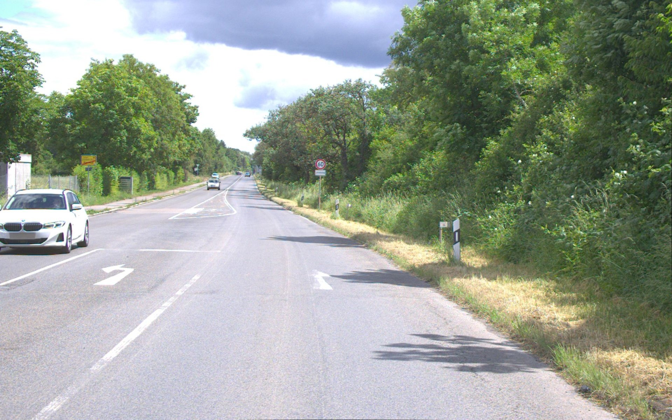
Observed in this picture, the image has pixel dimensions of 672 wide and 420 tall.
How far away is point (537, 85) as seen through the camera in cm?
3268

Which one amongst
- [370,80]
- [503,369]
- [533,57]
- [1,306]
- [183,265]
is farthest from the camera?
[370,80]

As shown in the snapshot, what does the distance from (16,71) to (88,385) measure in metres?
43.3

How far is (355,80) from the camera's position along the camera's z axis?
78.1m

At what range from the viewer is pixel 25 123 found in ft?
159

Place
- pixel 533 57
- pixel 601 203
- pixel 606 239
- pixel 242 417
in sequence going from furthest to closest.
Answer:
pixel 533 57 > pixel 601 203 > pixel 606 239 > pixel 242 417

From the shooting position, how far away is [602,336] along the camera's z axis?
1122 centimetres

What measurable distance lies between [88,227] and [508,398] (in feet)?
67.7

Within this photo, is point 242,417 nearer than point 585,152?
Yes

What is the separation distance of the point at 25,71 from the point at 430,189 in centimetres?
1692

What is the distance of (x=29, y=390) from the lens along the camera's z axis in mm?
8747

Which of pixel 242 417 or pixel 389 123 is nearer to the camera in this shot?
pixel 242 417

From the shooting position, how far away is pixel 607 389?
348 inches

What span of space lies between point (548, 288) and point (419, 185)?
111ft

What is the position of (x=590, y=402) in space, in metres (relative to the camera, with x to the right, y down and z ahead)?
(1.87, 1.42, 8.72)

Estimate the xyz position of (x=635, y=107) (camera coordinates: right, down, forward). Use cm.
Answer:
(471, -152, 1873)

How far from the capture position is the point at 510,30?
32646 millimetres

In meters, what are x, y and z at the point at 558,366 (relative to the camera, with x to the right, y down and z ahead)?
(1.98, 1.41, 10.55)

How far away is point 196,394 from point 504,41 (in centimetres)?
2556

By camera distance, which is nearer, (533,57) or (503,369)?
(503,369)

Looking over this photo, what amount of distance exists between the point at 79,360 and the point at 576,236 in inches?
403

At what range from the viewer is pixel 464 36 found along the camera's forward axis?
3623cm

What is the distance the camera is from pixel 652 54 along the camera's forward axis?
19558 mm
